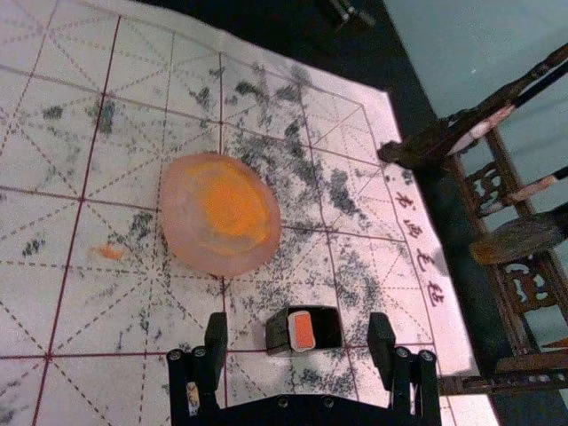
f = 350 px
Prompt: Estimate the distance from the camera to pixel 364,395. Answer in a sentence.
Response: Pixel 364,395 lies at roughly 10.2 inches from the camera.

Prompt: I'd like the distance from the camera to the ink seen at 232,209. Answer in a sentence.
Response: The range from the camera to the ink seen at 232,209 is 10.6 inches.

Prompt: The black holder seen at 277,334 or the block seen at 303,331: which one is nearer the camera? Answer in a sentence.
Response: Checking the black holder seen at 277,334 against the block seen at 303,331, the one with less depth is the block.

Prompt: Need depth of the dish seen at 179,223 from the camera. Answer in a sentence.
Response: The camera depth at the dish seen at 179,223 is 9.7 inches.

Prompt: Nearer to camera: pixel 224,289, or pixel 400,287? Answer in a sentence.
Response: Of pixel 400,287 and pixel 224,289, the one nearer the lens is pixel 224,289.

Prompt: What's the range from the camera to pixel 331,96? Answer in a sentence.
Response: Looking through the camera, pixel 331,96 is about 17.1 inches away.

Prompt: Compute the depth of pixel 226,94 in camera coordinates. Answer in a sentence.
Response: Pixel 226,94 has a depth from the camera of 13.7 inches.

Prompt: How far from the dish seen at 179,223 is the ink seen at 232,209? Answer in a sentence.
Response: The distance of the ink seen at 232,209 from the dish seen at 179,223 is about 1.7 inches.

